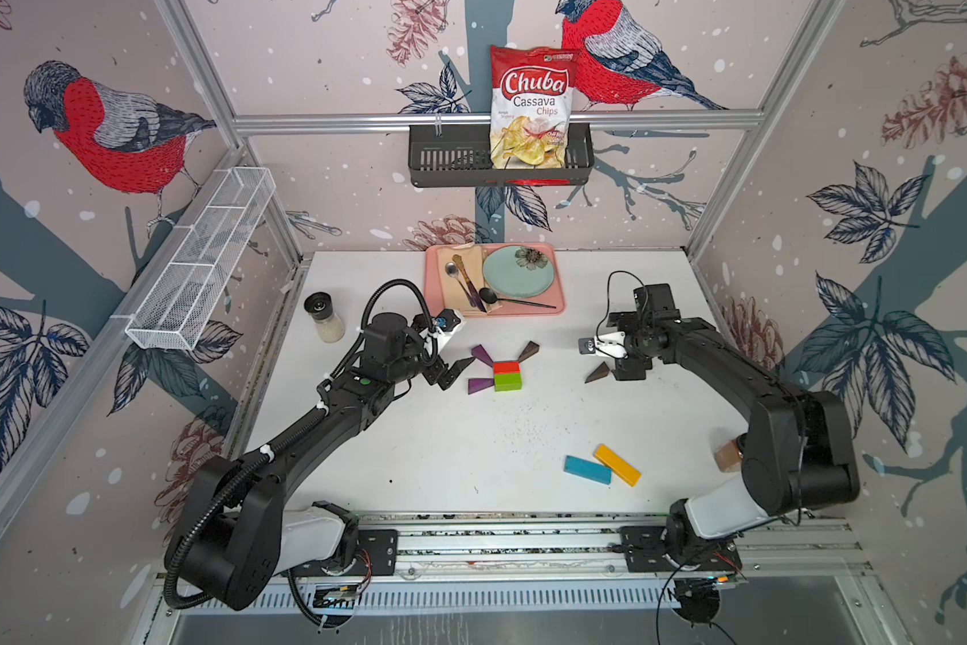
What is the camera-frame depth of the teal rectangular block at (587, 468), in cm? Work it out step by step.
Opposite edges: (564, 462), (610, 475)
True size ≈ 9.0 cm
Size in the image = √((610 − 564)² + (475 − 462)²) = 48 px
Focal length ≈ 420 px
Depth = focal length × true size ÷ size in the image = 420 × 9.0 ÷ 48 = 78.8 cm
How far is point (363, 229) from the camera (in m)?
1.22
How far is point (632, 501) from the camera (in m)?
0.81
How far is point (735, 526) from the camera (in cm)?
57.1
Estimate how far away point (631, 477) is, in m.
0.82
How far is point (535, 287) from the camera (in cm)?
112.1
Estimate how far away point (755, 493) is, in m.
0.48
